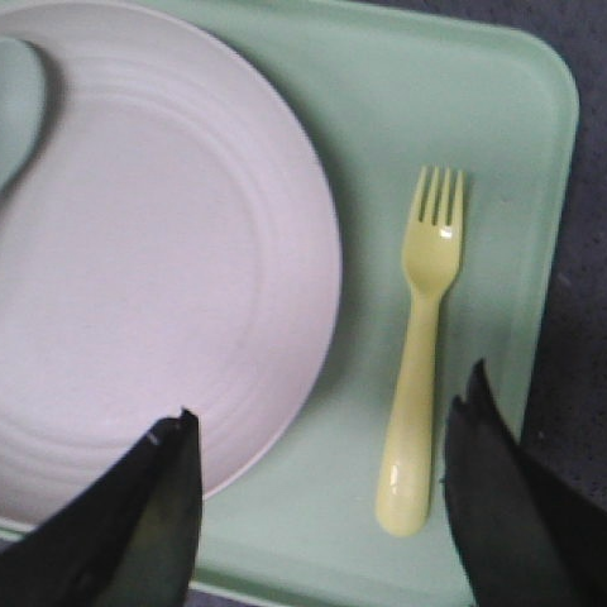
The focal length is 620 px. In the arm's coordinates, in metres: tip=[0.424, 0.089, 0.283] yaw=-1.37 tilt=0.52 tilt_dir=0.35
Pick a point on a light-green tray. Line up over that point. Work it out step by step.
Light-green tray: at (393, 91)
Where the gripper would land: (350, 414)
Error right in the picture ≈ 0.025 m
Error up in the picture ≈ 0.147 m
Picture right, in the arm's axes = (cos(yaw), sin(yaw)) = (cos(-1.37), sin(-1.37)) = (0.199, -0.980)
Picture up, in the arm's axes = (-sin(yaw), cos(yaw)) = (0.980, 0.199)
Move = error right × picture right + error up × picture up = 0.025 × (0.199, -0.980) + 0.147 × (0.980, 0.199) = (0.149, 0.005) m
Goal = tip + move = (0.424, 0.089) + (0.149, 0.005) = (0.573, 0.094) m
Length of the move = √(0.149² + 0.005²) = 0.149 m
Lined up before the move (within 0.02 m)? 0.149 ≥ 0.02, so no
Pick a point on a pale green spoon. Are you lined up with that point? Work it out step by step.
Pale green spoon: at (9, 87)
Where the gripper would land: (350, 414)
Error right in the picture ≈ -0.155 m
Error up in the picture ≈ 0.155 m
Picture right, in the arm's axes = (cos(yaw), sin(yaw)) = (cos(-1.37), sin(-1.37)) = (0.199, -0.980)
Picture up, in the arm's axes = (-sin(yaw), cos(yaw)) = (0.980, 0.199)
Move = error right × picture right + error up × picture up = -0.155 × (0.199, -0.980) + 0.155 × (0.980, 0.199) = (0.121, 0.183) m
Goal = tip + move = (0.424, 0.089) + (0.121, 0.183) = (0.545, 0.272) m
Length of the move = √(0.121² + 0.183²) = 0.219 m
Lined up (within 0.02 m)? 0.219 ≥ 0.02, so no
